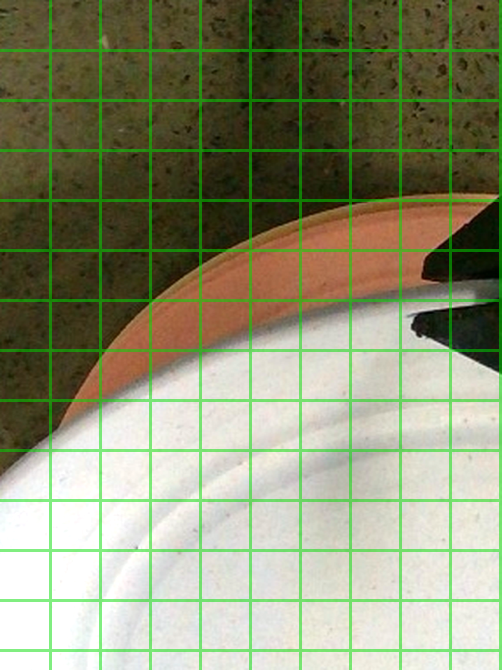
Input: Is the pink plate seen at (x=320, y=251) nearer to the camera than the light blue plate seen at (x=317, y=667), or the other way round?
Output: The light blue plate is nearer.
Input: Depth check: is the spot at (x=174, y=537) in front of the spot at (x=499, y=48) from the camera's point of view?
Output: Yes
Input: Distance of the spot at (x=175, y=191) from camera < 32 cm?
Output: Yes
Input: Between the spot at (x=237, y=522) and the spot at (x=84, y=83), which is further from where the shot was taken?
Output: The farther one is the spot at (x=84, y=83).
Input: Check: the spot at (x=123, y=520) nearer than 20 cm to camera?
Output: Yes
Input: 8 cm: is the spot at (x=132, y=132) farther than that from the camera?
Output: Yes
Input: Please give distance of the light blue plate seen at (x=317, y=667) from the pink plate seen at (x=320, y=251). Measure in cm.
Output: About 9.3 cm, straight-line.
